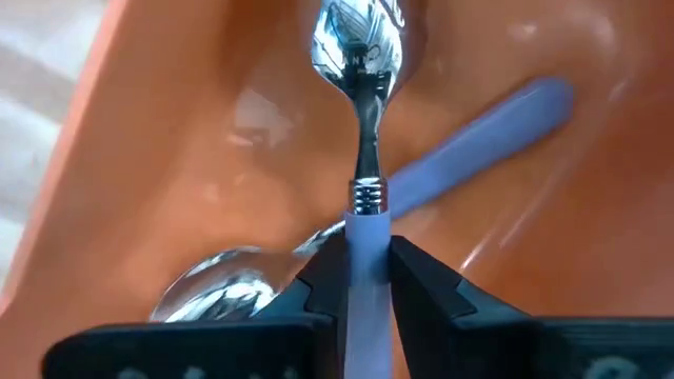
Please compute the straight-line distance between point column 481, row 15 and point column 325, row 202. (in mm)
It comes to 82 mm.
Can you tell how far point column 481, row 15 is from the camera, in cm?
Its depth is about 11.0 cm.
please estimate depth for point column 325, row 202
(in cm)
I'd estimate 12.7 cm.
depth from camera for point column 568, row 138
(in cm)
12.0 cm from the camera.
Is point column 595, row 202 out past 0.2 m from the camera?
no
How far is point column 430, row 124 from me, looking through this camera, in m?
I'd estimate 0.120 m.
